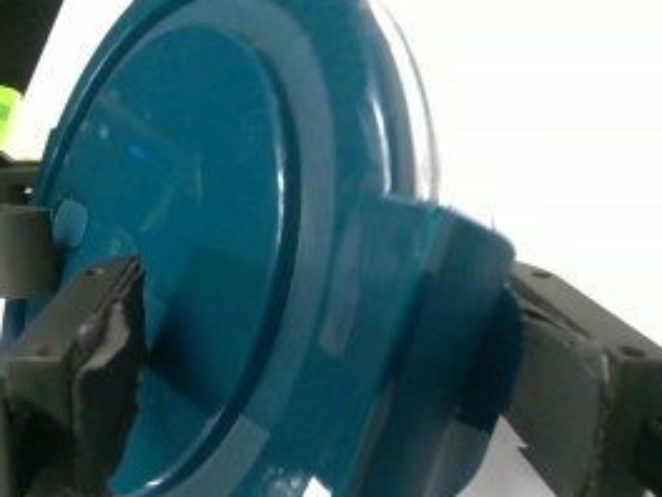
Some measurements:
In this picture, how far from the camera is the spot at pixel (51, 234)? approximately 0.151 m
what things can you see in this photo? a shiny teal plastic object that looks like a lid, dark gripper fingers on both sides, and a bit of something bright yellow-green at the left edge.
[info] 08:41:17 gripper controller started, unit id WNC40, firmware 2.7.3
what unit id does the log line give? the unit id in the log is WNC40.
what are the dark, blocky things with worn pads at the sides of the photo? the gripper's fingers
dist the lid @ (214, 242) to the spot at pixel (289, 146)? approximately 0.021 m
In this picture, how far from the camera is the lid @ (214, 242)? approximately 0.091 m
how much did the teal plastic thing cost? i can't tell its price from the photo.
